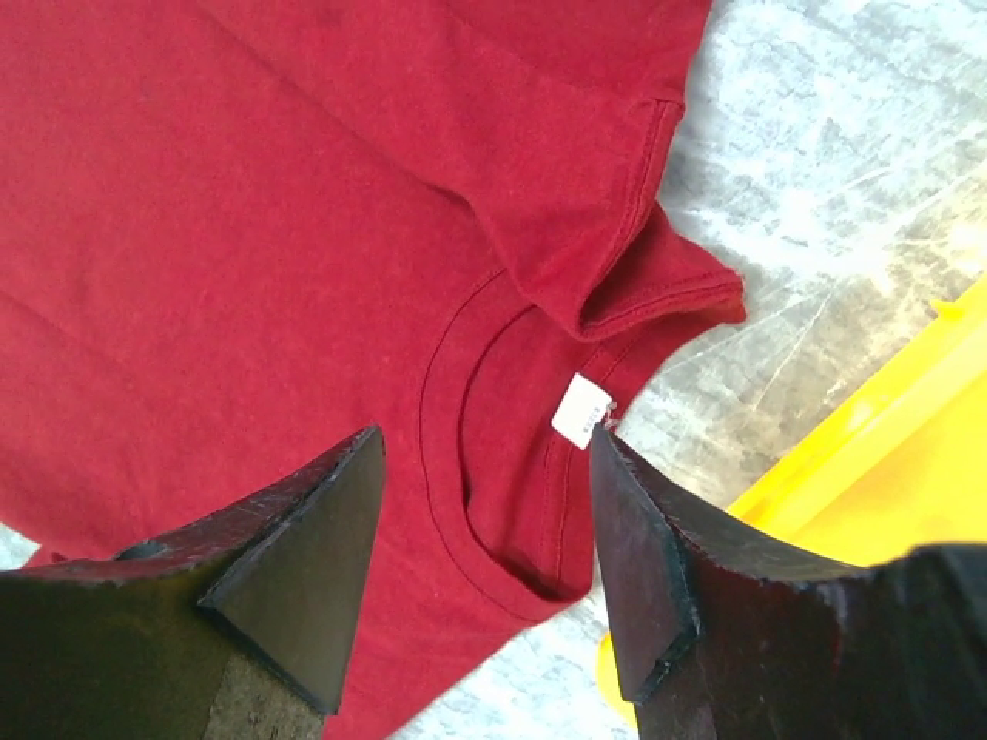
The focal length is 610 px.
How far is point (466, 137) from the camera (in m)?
0.225
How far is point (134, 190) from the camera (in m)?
0.298
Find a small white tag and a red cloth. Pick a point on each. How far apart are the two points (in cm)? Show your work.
Small white tag: pixel (583, 407), depth ≈ 26.0 cm
Red cloth: pixel (296, 224), depth ≈ 28.2 cm
Gap across the image ≈ 15.6 cm
Depth gap = 28.2 - 26.0 = 2.2 cm
Total distance = √(gap across the image² + depth gap²) = √(15.6² + 2.2²) = 15.8 cm
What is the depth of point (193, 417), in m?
0.313
